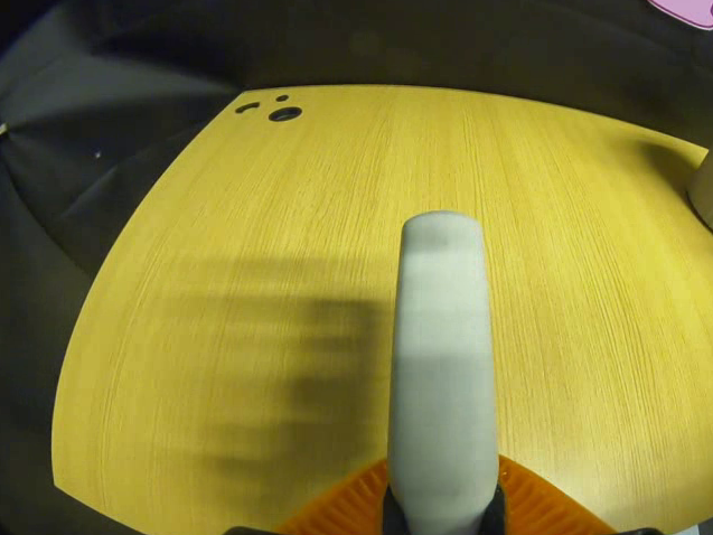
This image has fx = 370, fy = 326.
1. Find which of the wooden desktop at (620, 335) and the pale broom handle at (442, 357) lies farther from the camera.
The wooden desktop.
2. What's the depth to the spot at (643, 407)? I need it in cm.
About 21.0 centimeters.
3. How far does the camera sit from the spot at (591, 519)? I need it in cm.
Somewhere near 5.9 centimeters.
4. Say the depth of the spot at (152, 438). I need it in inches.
The spot at (152, 438) sits about 9.8 inches away.
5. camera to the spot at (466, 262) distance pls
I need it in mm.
About 130 millimeters.
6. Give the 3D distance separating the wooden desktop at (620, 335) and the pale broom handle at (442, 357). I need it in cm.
Around 26.4 centimeters.
